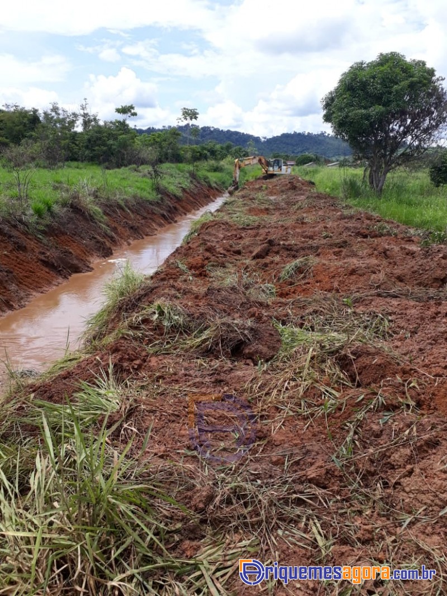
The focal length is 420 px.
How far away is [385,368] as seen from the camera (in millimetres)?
3328

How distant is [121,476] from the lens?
2.46 m

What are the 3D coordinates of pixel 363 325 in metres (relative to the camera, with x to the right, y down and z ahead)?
(1.43, 0.28, 4.24)

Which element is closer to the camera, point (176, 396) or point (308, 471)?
point (308, 471)

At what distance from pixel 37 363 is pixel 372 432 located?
393 cm

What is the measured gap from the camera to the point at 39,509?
209 centimetres

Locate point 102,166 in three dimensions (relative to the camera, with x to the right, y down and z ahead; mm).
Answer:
(-6162, -6717, 21141)

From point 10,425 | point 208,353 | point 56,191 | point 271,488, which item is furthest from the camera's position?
point 56,191

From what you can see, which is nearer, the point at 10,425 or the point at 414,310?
the point at 10,425

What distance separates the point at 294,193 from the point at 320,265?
446 inches

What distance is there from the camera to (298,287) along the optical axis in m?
5.71

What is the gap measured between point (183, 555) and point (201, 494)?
1.06 feet

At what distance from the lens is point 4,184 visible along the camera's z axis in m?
9.38

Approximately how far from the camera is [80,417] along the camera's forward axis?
2973mm

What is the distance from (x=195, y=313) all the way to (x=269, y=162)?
841 inches

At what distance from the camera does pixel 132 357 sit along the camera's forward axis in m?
3.80

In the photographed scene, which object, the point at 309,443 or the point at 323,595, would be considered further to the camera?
the point at 309,443

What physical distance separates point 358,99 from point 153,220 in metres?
7.61

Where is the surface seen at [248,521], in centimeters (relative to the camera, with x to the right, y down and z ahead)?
(13, 119, 221)

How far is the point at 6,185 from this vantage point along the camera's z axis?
9.23 m

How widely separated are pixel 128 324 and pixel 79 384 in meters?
1.16

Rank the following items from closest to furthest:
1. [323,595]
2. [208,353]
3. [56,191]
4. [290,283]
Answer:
[323,595] < [208,353] < [290,283] < [56,191]

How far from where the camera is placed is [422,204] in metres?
11.7
